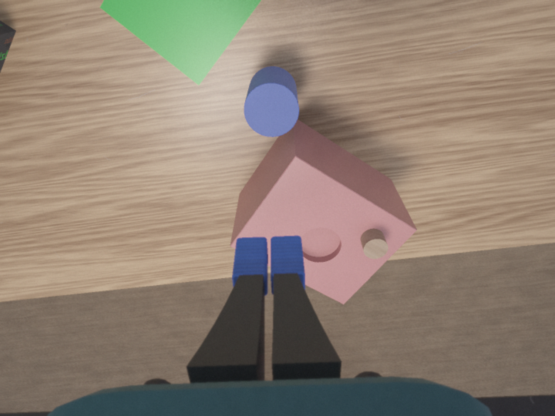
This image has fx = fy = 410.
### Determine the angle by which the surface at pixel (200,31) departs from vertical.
about 90 degrees

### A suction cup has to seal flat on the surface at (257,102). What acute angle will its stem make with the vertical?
about 0 degrees

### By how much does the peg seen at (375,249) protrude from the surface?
about 0.5 inches

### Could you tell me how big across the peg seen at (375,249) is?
about 0.6 inches

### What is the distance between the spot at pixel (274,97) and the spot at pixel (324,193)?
about 2.6 inches

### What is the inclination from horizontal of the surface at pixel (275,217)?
about 0 degrees

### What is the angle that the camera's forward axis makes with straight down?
about 31 degrees

